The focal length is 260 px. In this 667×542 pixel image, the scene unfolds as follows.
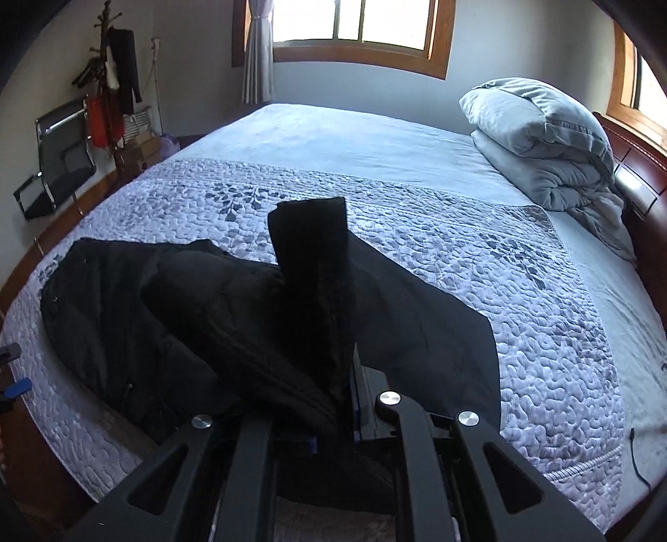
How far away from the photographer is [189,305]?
0.074 m

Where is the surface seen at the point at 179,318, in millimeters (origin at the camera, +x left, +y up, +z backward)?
(52, -12, -75)

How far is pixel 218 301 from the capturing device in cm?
8.1

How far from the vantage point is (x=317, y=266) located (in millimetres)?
89

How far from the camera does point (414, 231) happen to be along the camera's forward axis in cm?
45.2

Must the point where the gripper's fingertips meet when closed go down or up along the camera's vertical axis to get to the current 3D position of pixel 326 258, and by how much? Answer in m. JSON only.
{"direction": "up", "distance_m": 0.045}

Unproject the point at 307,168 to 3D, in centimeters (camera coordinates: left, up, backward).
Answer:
(6.8, 30.9, -63.9)

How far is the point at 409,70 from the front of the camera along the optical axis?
1.308 m

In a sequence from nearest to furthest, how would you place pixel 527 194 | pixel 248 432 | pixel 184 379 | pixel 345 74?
1. pixel 248 432
2. pixel 184 379
3. pixel 527 194
4. pixel 345 74

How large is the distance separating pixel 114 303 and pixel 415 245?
464 millimetres

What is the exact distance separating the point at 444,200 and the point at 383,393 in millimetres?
592

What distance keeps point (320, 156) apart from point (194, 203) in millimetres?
409

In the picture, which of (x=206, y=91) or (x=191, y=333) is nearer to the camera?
(x=191, y=333)

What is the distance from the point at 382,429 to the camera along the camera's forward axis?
69 millimetres

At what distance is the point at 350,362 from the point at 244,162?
72.3cm

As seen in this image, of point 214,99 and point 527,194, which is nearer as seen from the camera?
point 527,194

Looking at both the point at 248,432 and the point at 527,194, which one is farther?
the point at 527,194

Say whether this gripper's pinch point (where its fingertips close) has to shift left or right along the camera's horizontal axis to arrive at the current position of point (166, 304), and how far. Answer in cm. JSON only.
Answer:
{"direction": "left", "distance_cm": 5.8}

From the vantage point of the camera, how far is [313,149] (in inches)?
29.51

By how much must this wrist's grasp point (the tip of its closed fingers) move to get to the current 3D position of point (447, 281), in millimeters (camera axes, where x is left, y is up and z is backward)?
(-167, 39, -224)

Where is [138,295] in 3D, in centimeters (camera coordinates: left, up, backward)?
(23.1, -1.4, -24.0)

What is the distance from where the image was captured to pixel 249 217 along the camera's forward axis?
44.5 centimetres

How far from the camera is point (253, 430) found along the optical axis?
64 millimetres

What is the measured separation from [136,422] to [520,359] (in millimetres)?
445

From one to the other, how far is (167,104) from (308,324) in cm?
282.2

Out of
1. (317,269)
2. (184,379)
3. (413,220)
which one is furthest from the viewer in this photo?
(413,220)

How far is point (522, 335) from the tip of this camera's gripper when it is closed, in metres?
0.309
